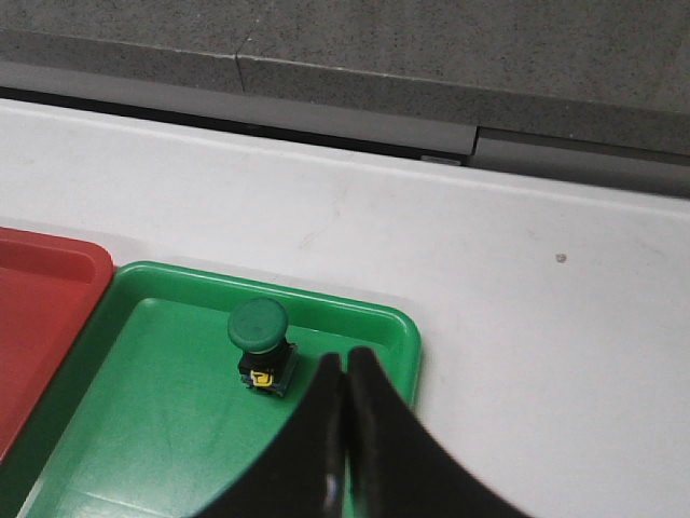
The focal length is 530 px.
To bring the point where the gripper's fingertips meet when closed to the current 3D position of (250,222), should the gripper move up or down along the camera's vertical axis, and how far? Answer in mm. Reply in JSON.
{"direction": "up", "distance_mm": 54}

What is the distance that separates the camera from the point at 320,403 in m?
0.09

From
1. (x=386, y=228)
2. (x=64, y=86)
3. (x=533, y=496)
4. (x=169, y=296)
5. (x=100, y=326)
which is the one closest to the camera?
(x=533, y=496)

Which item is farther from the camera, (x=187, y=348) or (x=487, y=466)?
(x=187, y=348)

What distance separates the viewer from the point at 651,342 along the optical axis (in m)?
0.41

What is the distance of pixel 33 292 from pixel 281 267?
20.6cm

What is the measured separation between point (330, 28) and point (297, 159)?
0.416 feet

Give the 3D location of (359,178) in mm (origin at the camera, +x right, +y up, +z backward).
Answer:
(18, 67, -520)

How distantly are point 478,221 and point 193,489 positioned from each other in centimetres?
31.5

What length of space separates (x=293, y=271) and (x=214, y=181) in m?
0.14

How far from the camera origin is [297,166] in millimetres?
532

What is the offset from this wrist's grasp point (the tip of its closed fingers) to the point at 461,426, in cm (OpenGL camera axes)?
(8.0, -9.3, -25.4)

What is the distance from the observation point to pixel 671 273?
44.3 cm

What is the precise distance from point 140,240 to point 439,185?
0.28 m

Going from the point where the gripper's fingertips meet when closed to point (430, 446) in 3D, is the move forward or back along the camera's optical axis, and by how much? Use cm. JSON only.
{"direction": "back", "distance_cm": 4.0}

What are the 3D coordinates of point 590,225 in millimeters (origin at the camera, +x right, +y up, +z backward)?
(221, 19, -476)

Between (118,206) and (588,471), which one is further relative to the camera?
(118,206)

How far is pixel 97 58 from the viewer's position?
1.714 feet

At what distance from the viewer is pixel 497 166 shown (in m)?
0.53

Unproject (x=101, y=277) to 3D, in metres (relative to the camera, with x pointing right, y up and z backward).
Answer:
(-0.186, -0.024, -0.416)

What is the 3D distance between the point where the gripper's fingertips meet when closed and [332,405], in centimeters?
2.9

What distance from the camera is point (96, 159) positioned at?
0.55m

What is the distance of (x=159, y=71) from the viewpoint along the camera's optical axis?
1.694ft

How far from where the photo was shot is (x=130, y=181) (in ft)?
1.73

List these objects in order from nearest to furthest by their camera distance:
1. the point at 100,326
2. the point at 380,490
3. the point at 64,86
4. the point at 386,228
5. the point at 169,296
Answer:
the point at 380,490 → the point at 100,326 → the point at 169,296 → the point at 386,228 → the point at 64,86

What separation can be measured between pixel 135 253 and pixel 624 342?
1.339ft

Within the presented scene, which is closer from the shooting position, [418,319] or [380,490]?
[380,490]
